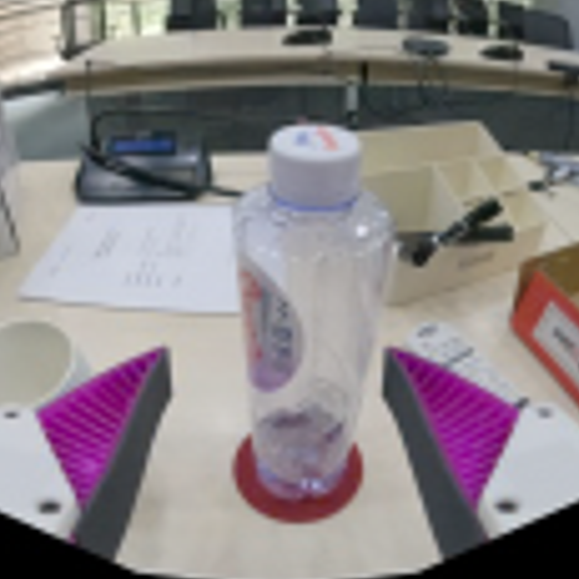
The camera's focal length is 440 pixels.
Which has the lower depth value, the light wooden table located at <219, 349> or the round red coaster located at <289, 511>?
a. the round red coaster
b. the light wooden table
=> a
The point at <219, 52> or the point at <294, 239>, farther from camera?
a. the point at <219, 52>
b. the point at <294, 239>
=> a
How much distance lies between the pale label located at <274, 329> and the light wooden table located at <219, 349>, point to point?
a. 8 cm
b. 39 cm
c. 23 cm
d. 14 cm
=> c
Depth to the pale label located at <274, 329>, please.
a. 4 cm
b. 17 cm
c. 2 cm
d. 8 cm
=> b
